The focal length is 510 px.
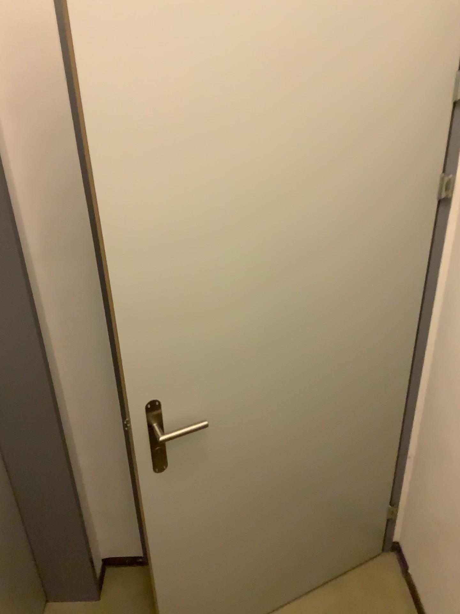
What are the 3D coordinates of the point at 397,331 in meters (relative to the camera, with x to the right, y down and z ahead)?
(0.52, 0.09, 1.55)

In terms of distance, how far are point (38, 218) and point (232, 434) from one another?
30.9 inches

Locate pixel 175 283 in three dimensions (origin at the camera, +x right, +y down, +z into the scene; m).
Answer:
(-0.12, -0.04, 1.13)

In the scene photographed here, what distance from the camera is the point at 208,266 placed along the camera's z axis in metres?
1.15

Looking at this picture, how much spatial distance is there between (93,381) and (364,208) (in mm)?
991

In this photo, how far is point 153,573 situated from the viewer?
148 centimetres

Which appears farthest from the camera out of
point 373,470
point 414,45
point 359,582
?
point 359,582

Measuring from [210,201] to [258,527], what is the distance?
42.8 inches

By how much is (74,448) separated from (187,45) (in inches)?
51.6

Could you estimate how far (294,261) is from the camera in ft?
4.11

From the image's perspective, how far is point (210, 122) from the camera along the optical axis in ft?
3.33

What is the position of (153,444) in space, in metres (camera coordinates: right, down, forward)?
(-0.19, 0.36, 1.28)

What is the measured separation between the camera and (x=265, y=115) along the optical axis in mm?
1064

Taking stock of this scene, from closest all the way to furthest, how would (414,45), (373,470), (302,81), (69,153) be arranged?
(302,81)
(414,45)
(69,153)
(373,470)

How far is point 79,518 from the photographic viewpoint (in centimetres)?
171

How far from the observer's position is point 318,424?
155 centimetres

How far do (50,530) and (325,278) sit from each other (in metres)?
1.26

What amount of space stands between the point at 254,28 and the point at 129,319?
0.64 meters

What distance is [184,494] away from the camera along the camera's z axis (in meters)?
1.41

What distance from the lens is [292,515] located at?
1.67m

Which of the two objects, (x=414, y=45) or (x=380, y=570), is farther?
(x=380, y=570)

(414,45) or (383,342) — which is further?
(383,342)

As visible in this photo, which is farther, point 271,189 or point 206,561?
point 206,561
